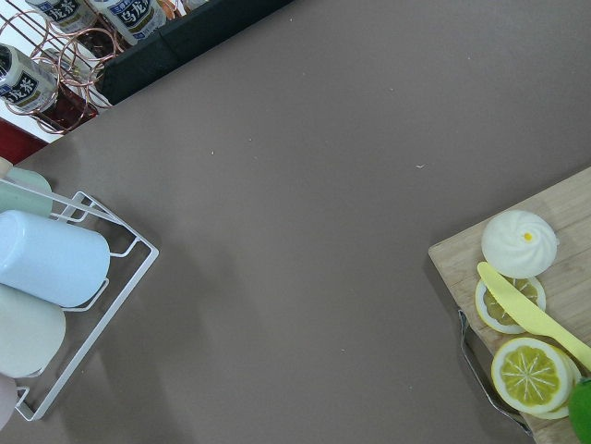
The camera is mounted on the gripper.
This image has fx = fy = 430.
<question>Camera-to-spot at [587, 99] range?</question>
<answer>422 mm</answer>
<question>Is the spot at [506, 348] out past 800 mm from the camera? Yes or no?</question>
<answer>no</answer>
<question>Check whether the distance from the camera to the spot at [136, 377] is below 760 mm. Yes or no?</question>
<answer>yes</answer>
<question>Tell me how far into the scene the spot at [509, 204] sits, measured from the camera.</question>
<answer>415 mm</answer>
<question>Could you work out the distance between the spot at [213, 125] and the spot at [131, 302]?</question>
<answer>225 mm</answer>
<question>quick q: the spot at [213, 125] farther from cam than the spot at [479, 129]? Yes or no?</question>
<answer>yes</answer>
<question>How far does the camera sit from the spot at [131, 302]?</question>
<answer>481 mm</answer>
